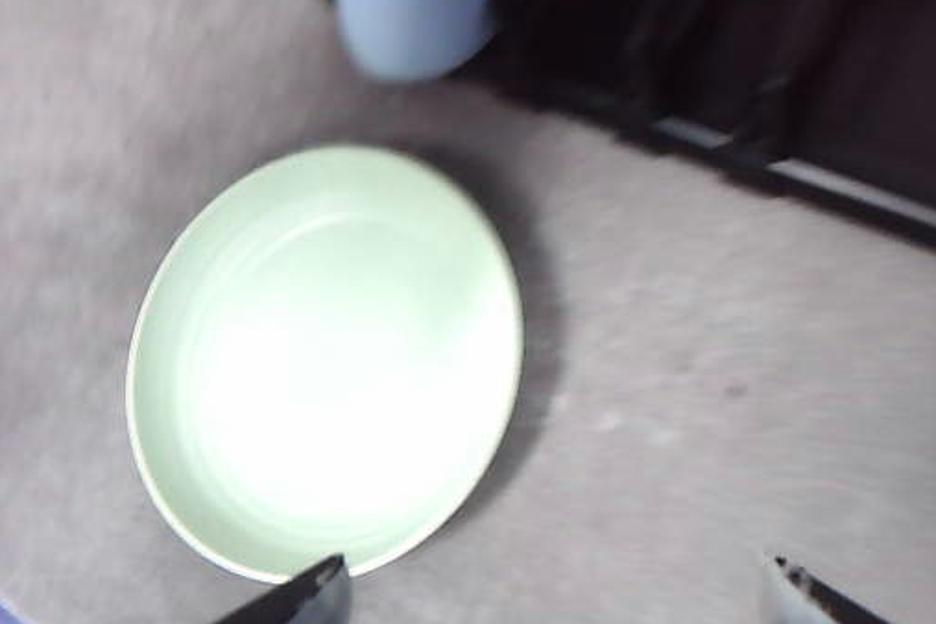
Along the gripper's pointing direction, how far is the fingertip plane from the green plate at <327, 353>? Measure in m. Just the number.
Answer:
0.268
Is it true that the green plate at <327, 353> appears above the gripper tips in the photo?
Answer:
yes
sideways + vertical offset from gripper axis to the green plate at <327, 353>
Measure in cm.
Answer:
11.6 left, then 4.4 down
